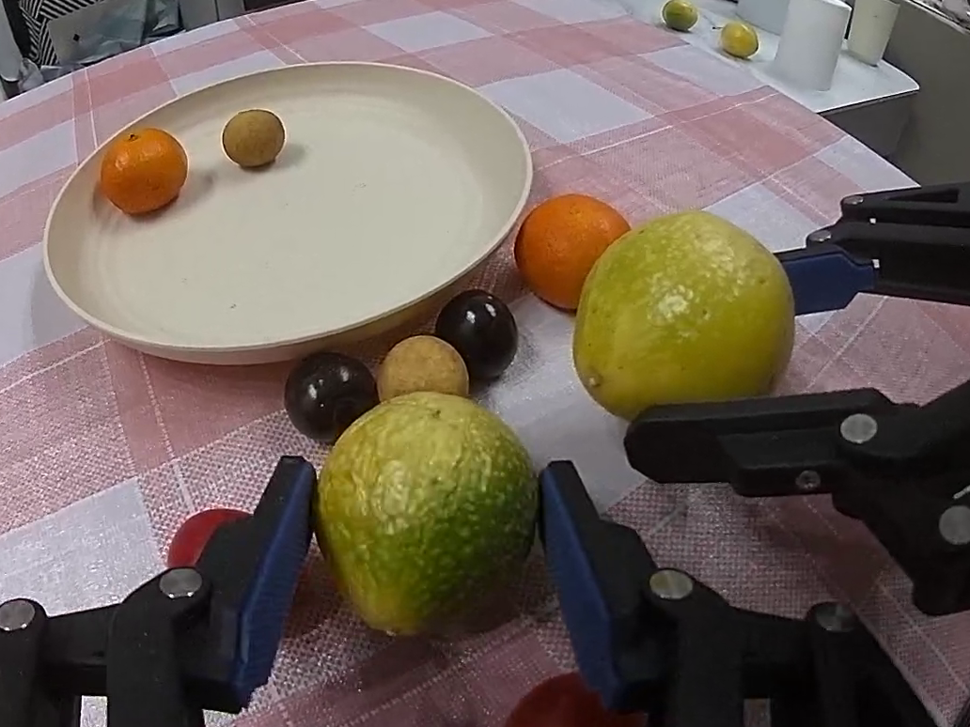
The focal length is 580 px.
Prompt: I need the width of the green fruit at pixel 428,486.
(A) 0.8 inches
(B) 3.8 inches
(C) 8.2 inches
(D) 1.8 inches
Response: D

Prompt: distance from camera to the cream plate at pixel 396,184?
(A) 9.4 inches
(B) 15.3 inches
(C) 24.9 inches
(D) 40.5 inches
Response: A

